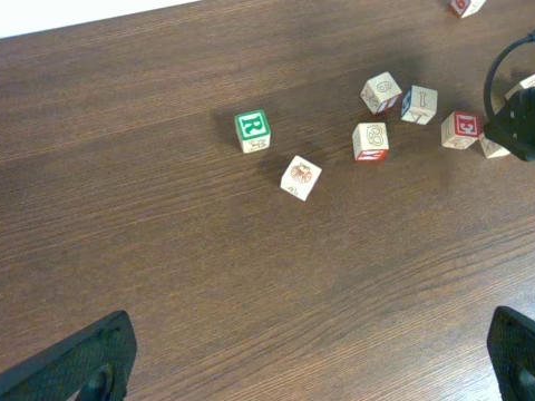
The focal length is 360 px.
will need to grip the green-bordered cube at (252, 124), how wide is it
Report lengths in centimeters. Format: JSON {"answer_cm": 3.2}
